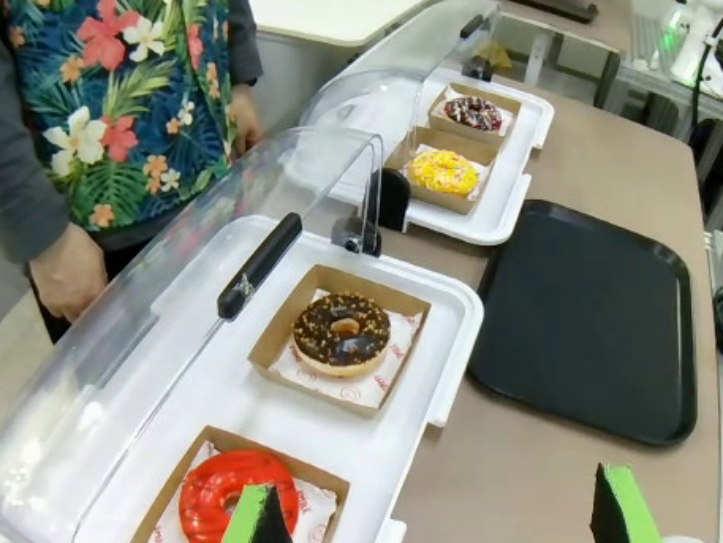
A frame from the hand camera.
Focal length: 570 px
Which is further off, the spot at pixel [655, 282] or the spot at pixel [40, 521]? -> The spot at pixel [655, 282].
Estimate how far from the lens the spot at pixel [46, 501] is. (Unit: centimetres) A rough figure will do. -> 28 centimeters.
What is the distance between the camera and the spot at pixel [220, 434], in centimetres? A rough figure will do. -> 45 centimeters.
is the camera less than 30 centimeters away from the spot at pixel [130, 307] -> No.
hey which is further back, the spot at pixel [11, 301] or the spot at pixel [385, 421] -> The spot at pixel [11, 301].
